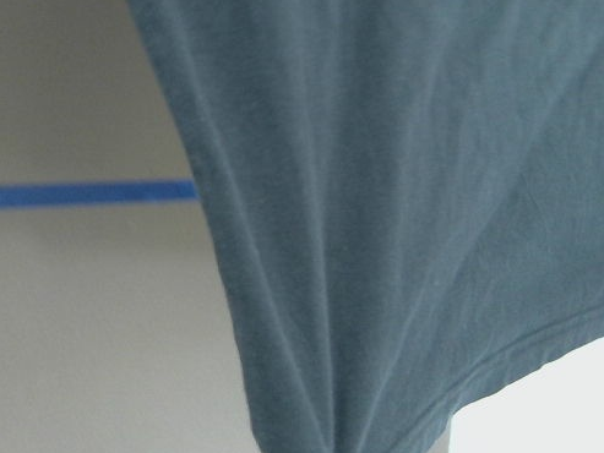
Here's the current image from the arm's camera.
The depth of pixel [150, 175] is 0.24 m.
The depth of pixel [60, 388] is 0.25 m.
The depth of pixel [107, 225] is 0.24 m.
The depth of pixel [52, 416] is 0.25 m.
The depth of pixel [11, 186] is 0.22 m.
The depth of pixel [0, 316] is 0.23 m.
